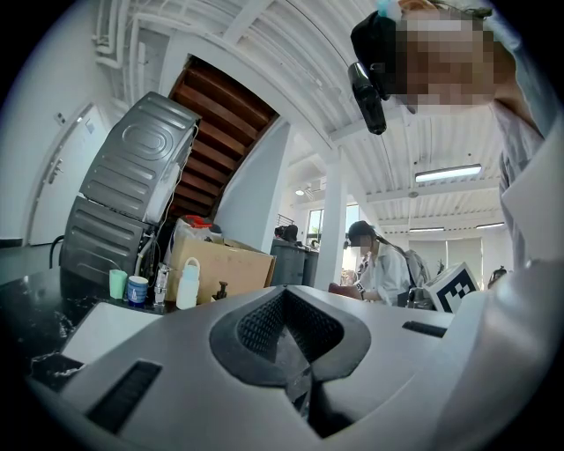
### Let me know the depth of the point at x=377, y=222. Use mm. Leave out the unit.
3722

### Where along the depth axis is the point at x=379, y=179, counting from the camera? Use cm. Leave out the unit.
232.1

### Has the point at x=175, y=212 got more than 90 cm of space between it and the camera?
Yes

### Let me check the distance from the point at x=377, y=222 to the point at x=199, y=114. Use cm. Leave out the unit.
495.2

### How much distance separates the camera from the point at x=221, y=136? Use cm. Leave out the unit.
149.8

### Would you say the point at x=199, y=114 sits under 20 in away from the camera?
No

